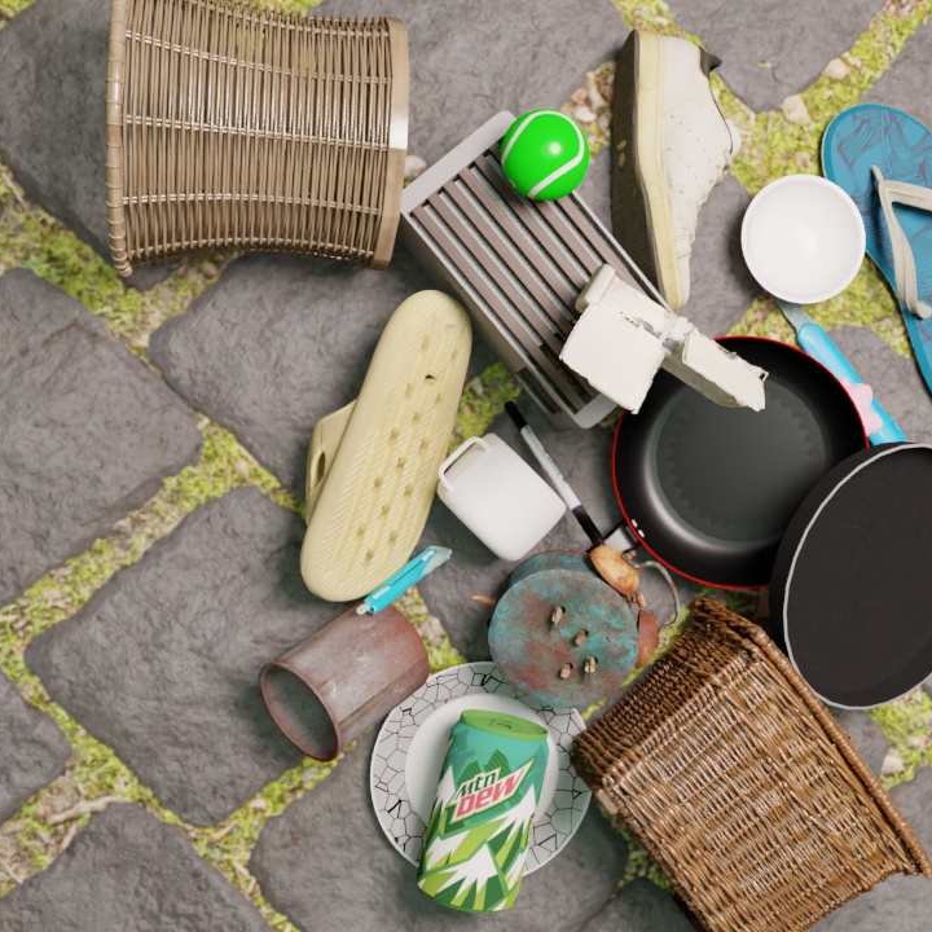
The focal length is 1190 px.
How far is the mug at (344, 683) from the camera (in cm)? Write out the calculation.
Edges: (277, 725), (417, 631)
Actual span parallel to the image plane: about 13.5 cm
Span in the image = sqrt((417 - 277)^2 + (725 - 631)^2) = 169 px
Depth = focal length * actual span / span in the image = 1190 * 13.5 / 169 = 95.1 cm
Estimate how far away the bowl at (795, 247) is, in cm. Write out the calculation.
Edges: (802, 174), (802, 305)
Actual span parallel to the image plane: about 11.4 cm
Span in the image = 305 - 174 = 131 px
Depth = focal length * actual span / span in the image = 1190 * 11.4 / 131 = 103.6 cm
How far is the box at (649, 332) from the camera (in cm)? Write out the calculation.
Edges: (583, 290), (760, 410)
Actual span parallel to the image plane: about 15.0 cm
Span in the image = sqrt((760 - 583)^2 + (410 - 290)^2) = 214 px
Depth = focal length * actual span / span in the image = 1190 * 15.0 / 214 = 83.4 cm
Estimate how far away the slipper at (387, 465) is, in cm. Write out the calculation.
Edges: (426, 289), (332, 602)
Actual span parallel to the image plane: about 26.5 cm
Span in the image = sqrt((426 - 332)^2 + (602 - 289)^2) = 327 px
Depth = focal length * actual span / span in the image = 1190 * 26.5 / 327 = 96.4 cm
